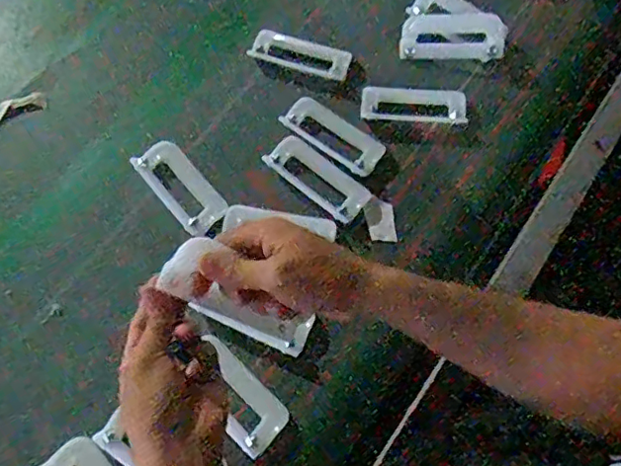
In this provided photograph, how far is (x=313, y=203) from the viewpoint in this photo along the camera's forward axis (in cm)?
62.9

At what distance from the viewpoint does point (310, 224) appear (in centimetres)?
62.0

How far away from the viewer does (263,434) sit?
54.0 cm

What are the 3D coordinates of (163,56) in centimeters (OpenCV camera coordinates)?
(-18.1, -21.8, 70.3)

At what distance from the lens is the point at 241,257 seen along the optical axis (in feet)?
1.40

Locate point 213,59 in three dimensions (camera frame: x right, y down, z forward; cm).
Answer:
(-11.9, -21.2, 69.7)

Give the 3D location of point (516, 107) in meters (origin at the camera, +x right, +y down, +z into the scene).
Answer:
(0.237, -0.145, 0.656)

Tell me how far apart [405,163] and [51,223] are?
40.6cm

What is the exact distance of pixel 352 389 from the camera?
1.787 ft

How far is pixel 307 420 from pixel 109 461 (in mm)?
190

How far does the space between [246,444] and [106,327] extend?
20.1cm

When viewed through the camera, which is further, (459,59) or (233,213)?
(459,59)

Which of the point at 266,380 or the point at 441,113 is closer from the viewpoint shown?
the point at 266,380

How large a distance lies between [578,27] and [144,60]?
21.79 inches

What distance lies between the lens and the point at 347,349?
0.55m

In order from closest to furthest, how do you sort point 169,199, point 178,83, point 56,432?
point 56,432 < point 169,199 < point 178,83

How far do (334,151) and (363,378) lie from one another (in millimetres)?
256

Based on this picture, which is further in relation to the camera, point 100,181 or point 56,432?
point 100,181

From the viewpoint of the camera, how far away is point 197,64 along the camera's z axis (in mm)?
698

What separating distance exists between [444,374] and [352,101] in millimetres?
336

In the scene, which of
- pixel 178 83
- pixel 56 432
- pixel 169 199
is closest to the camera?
pixel 56 432

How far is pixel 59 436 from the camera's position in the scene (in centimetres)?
55.4

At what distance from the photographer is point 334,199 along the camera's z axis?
0.63 m
